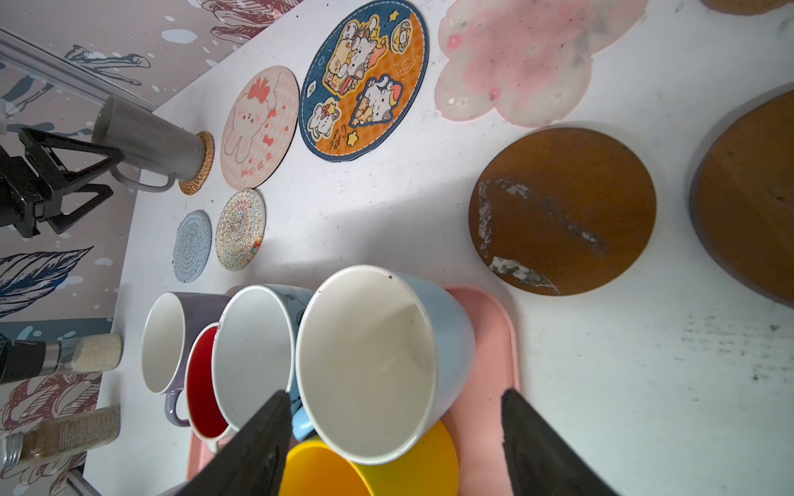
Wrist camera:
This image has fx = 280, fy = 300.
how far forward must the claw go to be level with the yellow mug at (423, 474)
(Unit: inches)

0.9 in.

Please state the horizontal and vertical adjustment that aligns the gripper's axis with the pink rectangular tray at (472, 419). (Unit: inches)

Right 2.2 in / down 4.1 in.

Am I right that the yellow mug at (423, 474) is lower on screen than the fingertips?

Yes.

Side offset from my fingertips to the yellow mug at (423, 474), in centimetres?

Right 1.5 cm.

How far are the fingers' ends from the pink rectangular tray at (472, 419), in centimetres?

13.4 cm.

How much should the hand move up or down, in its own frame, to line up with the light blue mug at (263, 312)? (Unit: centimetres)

Down 4.4 cm.

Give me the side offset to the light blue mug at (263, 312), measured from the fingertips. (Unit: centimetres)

Left 9.7 cm.

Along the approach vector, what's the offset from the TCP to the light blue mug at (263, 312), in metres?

0.098 m.

